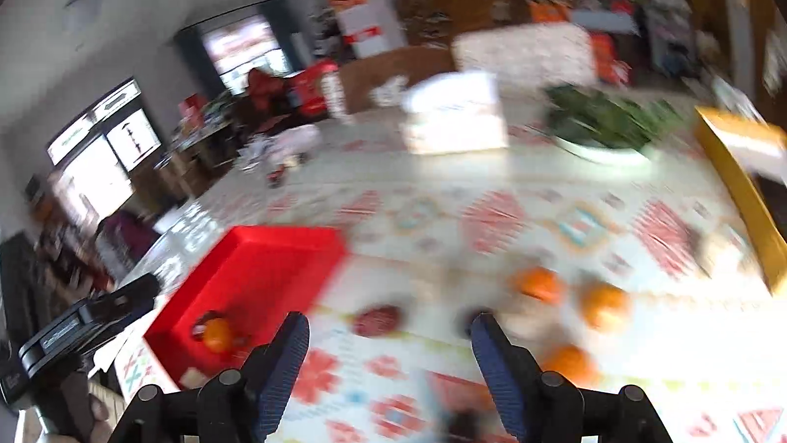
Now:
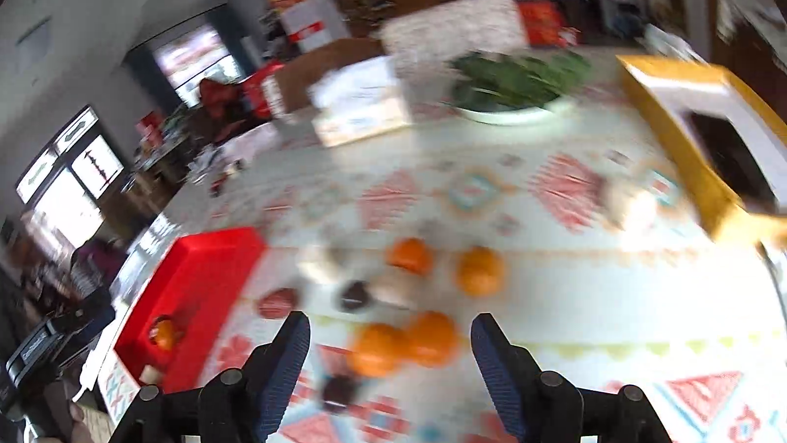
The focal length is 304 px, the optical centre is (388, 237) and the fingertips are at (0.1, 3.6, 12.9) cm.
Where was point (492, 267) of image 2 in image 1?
[624, 305]
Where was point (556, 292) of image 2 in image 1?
[665, 332]
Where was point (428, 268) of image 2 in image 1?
[557, 301]
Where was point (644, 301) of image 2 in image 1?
[726, 344]
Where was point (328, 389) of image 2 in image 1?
[446, 421]
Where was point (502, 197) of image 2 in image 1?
[610, 235]
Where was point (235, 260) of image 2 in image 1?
[311, 263]
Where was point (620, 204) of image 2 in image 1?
[710, 256]
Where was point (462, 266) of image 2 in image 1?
[583, 300]
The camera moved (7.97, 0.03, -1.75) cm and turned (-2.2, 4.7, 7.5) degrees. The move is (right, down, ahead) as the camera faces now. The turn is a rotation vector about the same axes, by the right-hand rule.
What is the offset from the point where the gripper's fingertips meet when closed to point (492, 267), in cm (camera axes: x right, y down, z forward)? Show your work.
Match in image 1: (624, 305)
Lens distortion: too large to triangulate
Depth ≈ 18.4 cm
Right of the camera ≈ 6.6 cm
Down from the camera ≈ 1.9 cm
Offset = (right, down, depth) − fingertips = (6.6, 1.9, 18.4) − (0.1, 3.6, 12.9) = (6.5, -1.7, 5.5) cm
Between the fingers? no
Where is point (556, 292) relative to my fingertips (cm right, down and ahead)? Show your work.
Match in image 1: (665, 332)
Lens distortion: too large to triangulate
Depth ≈ 17.7 cm
Right of the camera ≈ 11.1 cm
Down from the camera ≈ 3.6 cm
Offset = (right, down, depth) − fingertips = (11.1, 3.6, 17.7) − (0.1, 3.6, 12.9) = (11.0, 0.0, 4.8) cm
Between the fingers? no
